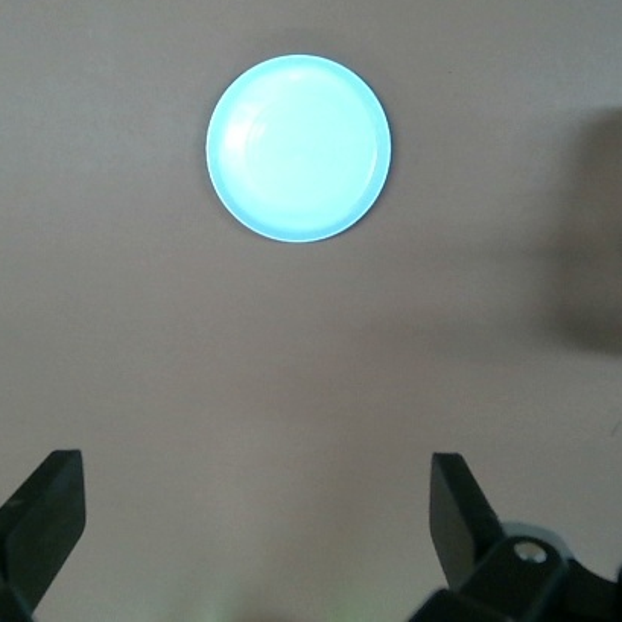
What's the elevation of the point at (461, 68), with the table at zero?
It's 0.0 cm up.

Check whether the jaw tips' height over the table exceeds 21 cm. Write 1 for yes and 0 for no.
1

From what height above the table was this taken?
The camera is at 62.0 cm.

